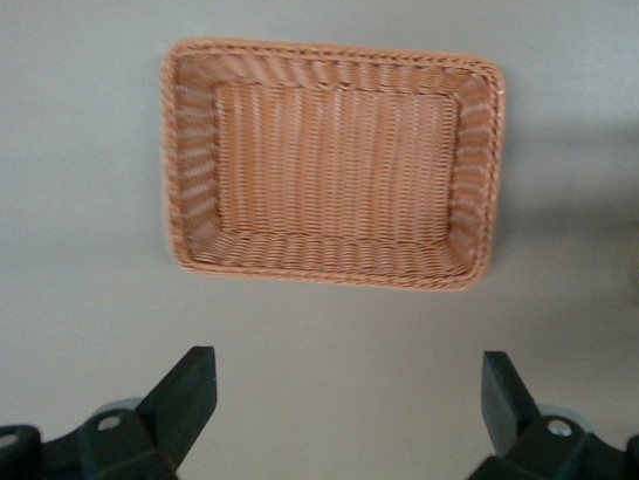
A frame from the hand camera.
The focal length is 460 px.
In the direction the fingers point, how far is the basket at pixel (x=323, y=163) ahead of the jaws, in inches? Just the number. 14.5
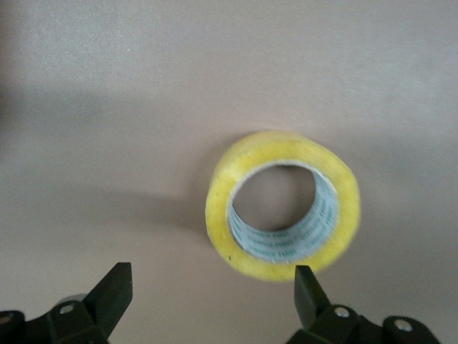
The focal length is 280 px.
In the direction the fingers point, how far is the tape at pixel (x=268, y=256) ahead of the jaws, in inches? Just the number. 2.0
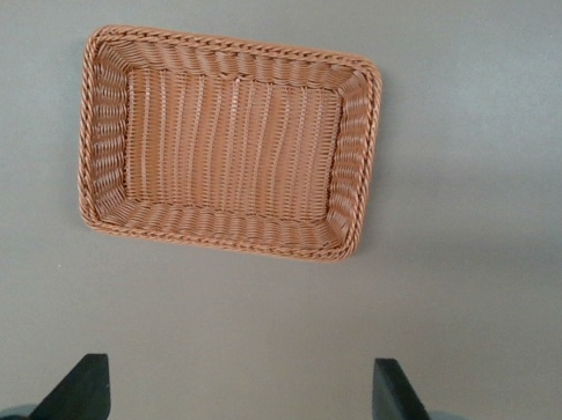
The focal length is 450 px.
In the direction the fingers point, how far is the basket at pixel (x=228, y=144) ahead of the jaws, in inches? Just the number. 17.0
